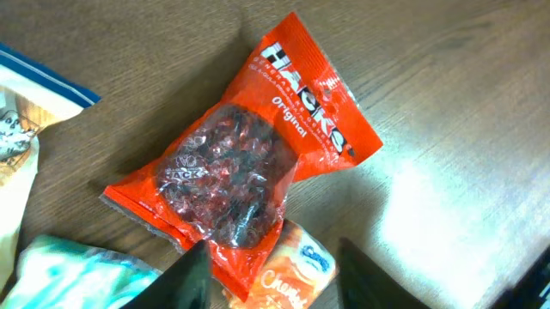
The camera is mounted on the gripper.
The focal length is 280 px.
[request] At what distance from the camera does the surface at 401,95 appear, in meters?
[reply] 0.262 m
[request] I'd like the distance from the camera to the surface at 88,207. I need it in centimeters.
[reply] 17.4 cm
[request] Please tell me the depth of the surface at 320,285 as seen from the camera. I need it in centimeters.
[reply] 20.1 cm
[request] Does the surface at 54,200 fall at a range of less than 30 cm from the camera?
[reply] Yes
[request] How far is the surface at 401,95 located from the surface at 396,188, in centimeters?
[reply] 8.9 cm
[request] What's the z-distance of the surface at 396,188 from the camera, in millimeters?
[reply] 268 mm
